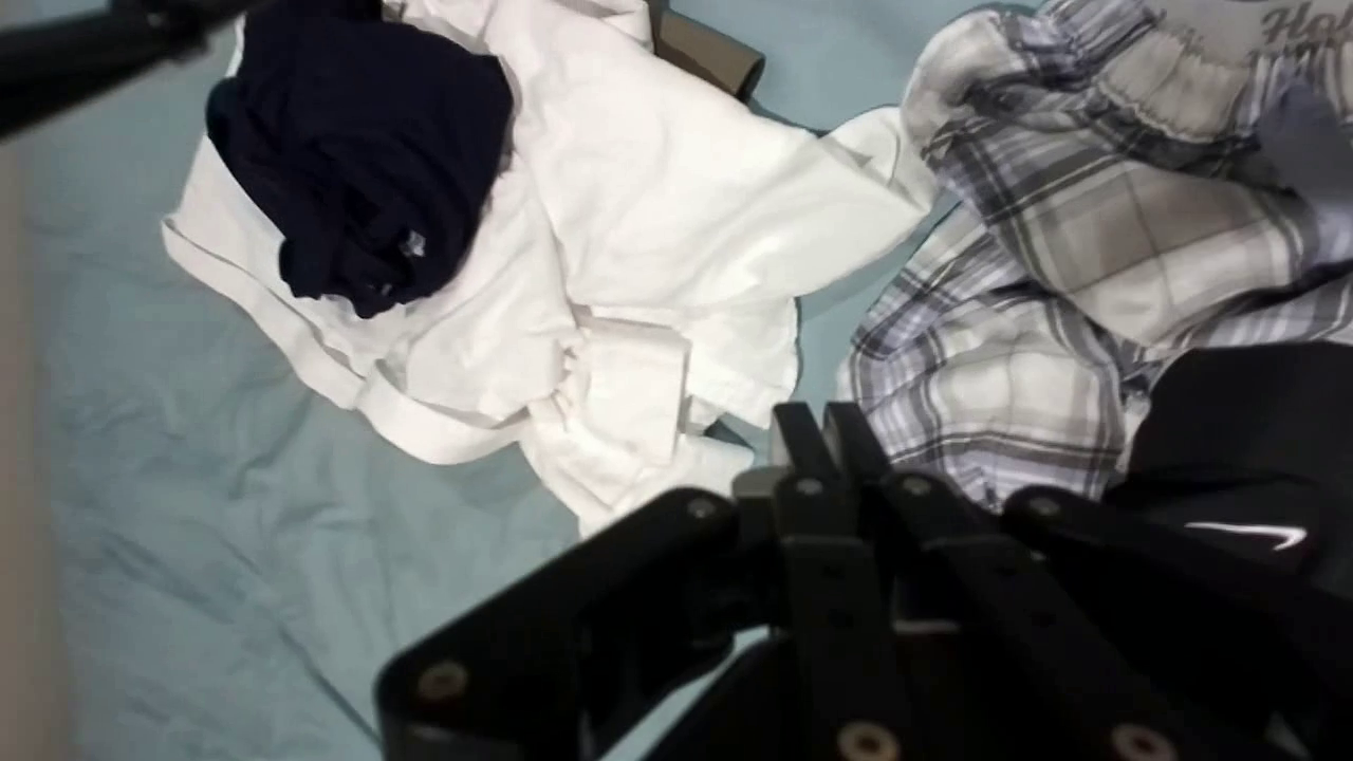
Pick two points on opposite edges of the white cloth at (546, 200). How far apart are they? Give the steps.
Actual size ~ 31.3 cm
Opposite edges: (382, 434), (651, 53)
Size in the image = sqrt((651 - 382)**2 + (434 - 53)**2) = 466 px
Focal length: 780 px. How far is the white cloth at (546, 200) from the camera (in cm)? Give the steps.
Depth = focal length * actual size / size in the image = 780 * 31.3 / 466 = 52.4 cm
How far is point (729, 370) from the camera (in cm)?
51.6
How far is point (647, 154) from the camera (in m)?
0.481
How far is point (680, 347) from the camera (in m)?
0.514
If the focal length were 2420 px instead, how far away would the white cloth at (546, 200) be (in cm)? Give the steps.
Depth = focal length * actual size / size in the image = 2420 * 31.3 / 466 = 162.5 cm
